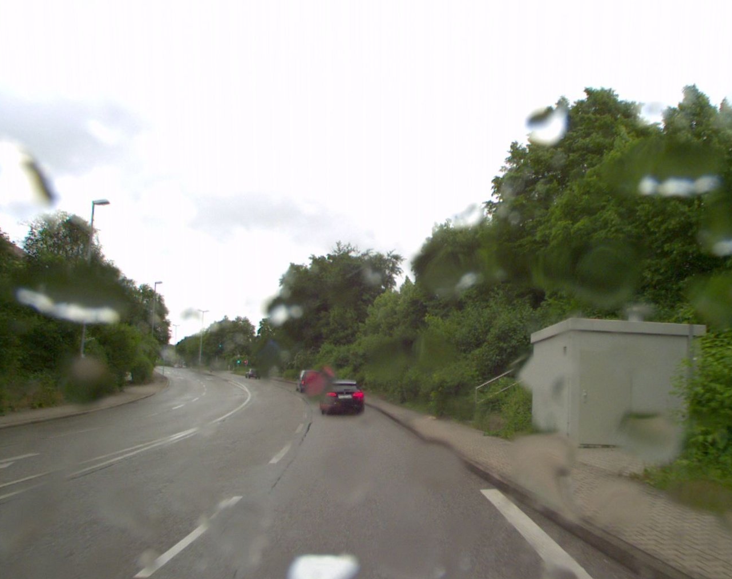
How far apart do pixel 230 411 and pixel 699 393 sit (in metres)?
21.9

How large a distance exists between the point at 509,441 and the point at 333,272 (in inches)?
2355

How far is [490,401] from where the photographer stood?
1592 cm

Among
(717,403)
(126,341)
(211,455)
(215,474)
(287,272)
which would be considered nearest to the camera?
(717,403)

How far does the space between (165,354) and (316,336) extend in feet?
91.1

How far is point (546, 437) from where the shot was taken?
11821mm

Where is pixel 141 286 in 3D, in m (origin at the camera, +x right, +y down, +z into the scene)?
(-24.64, -0.04, 63.25)

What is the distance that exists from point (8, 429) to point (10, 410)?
390cm

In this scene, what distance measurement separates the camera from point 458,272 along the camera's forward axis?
3668 cm

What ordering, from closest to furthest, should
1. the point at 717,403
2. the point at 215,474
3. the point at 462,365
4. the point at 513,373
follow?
the point at 717,403 < the point at 215,474 < the point at 513,373 < the point at 462,365

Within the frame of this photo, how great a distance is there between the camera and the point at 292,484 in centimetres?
796

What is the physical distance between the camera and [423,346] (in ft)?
94.6

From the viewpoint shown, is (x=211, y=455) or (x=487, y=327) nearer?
(x=211, y=455)

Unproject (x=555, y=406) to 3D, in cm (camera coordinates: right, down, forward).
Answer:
(438, 266, 1229)

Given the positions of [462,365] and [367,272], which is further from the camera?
[367,272]

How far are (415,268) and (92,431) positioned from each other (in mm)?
28767

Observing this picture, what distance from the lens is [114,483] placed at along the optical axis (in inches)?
333

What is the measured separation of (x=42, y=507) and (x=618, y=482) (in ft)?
24.6

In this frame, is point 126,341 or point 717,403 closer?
point 717,403

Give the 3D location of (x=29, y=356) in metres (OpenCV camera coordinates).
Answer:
(-15.44, 3.13, 26.02)

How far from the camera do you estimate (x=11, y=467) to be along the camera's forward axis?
10.3m

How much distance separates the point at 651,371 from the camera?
11.7m

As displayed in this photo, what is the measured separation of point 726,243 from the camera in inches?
750
